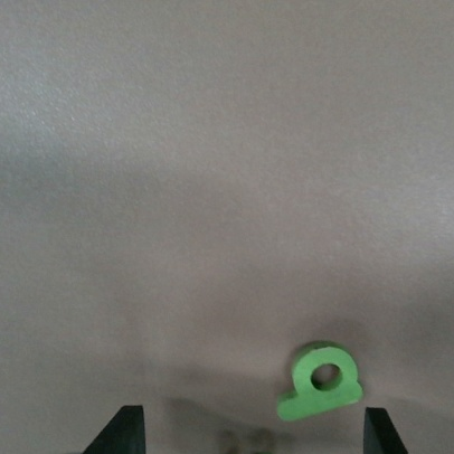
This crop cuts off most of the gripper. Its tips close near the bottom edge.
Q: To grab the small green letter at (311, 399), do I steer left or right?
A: right
